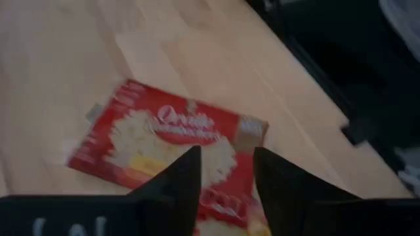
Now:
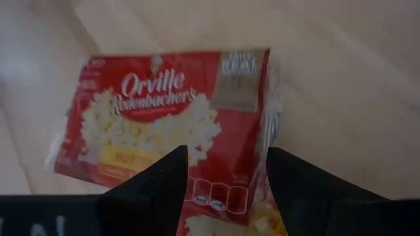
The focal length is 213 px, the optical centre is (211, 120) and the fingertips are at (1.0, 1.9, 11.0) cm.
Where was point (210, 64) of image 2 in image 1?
[232, 120]
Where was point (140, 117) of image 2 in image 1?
[172, 139]
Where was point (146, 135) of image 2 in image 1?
[176, 154]
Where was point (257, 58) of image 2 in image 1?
[263, 127]
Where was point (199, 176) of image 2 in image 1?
[220, 190]
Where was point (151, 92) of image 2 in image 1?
[185, 125]
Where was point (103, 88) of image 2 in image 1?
[140, 108]
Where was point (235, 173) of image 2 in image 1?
[244, 193]
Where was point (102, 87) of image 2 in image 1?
[139, 107]
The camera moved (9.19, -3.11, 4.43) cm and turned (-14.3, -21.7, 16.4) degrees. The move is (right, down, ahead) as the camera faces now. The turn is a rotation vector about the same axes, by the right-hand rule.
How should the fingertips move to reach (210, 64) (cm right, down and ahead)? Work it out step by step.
In image 1: (232, 120)
Lens distortion: small
With the camera's turn undone = (232, 120) rotated by (14.3, 21.7, -16.4) degrees = (313, 43)
Parallax in x = 313 - 210 = 103 px
Pixels from centre = 313 - 211 = 102 px
Depth = (focal length · move right - pixels from centre · move ahead) / parallax = (213 · 9.19 - 102 · 4.43) / 103 = (1957.47 - 451.86) / 103 = 1505.61 / 103 = 14.6 cm
Right of the camera = (x - centre x) · depth / focal length = (210 - 211) · 14.6 / 213 = -0.1 cm
Down from the camera = (y - centre y) · depth / focal length = (64 - 120) · 14.6 / 213 = -3.8 cm
From the fingertips = (right, down, depth) - fingertips = (-0.1, -3.8, 14.6) - (1.0, 1.9, 11.0) = (-1.1, -5.7, 3.6) cm
Between the fingers? no
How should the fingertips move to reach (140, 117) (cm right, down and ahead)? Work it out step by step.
In image 1: (172, 139)
Lens distortion: small
With the camera's turn undone = (172, 139) rotated by (14.3, 21.7, -16.4) degrees = (252, 84)
Parallax in x = 252 - 140 = 112 px
Pixels from centre = 252 - 211 = 41 px
Depth = (focal length · move right - pixels from centre · move ahead) / parallax = (213 · 9.19 - 41 · 4.43) / 112 = (1957.47 - 181.63) / 112 = 1775.84 / 112 = 15.9 cm
Right of the camera = (x - centre x) · depth / focal length = (140 - 211) · 15.9 / 213 = -5.3 cm
Down from the camera = (y - centre y) · depth / focal length = (117 - 120) · 15.9 / 213 = -0.2 cm
From the fingertips = (right, down, depth) - fingertips = (-5.3, -0.2, 15.9) - (1.0, 1.9, 11.0) = (-6.3, -2.1, 4.9) cm
Between the fingers? no
